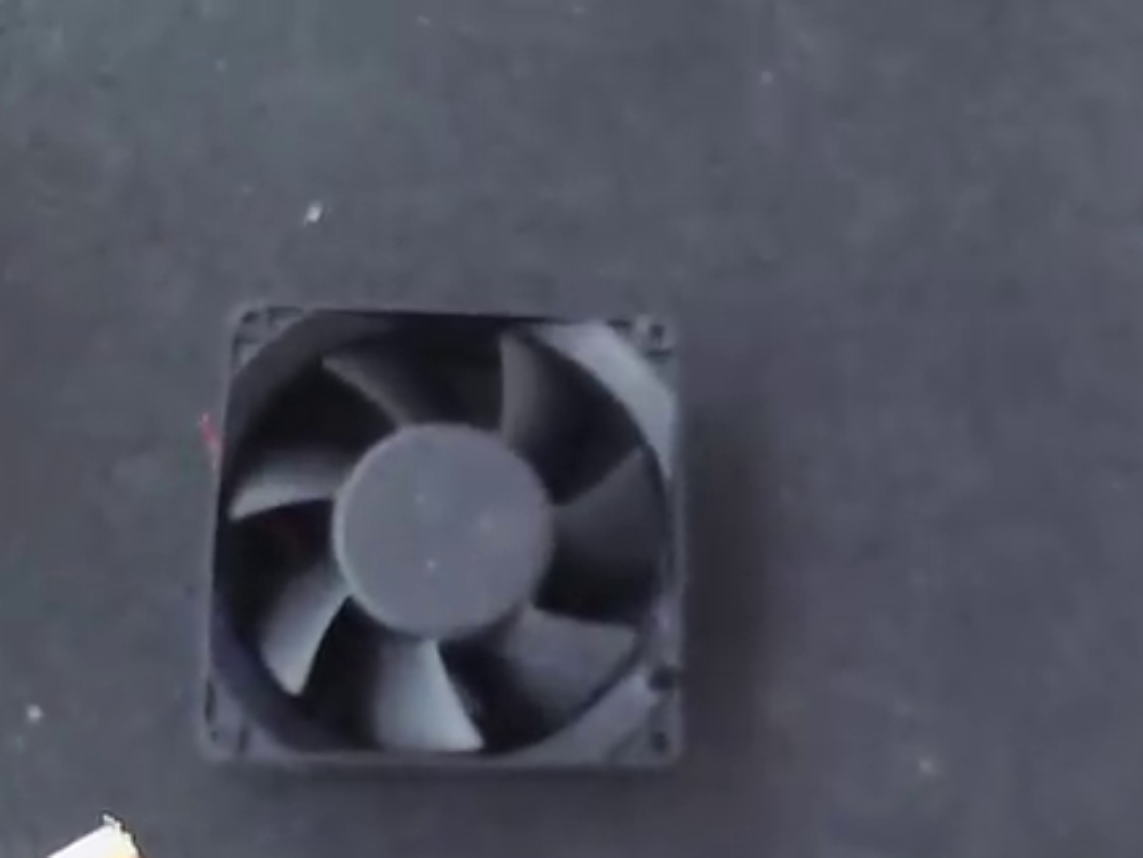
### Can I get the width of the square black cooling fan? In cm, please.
9.3 cm or so.

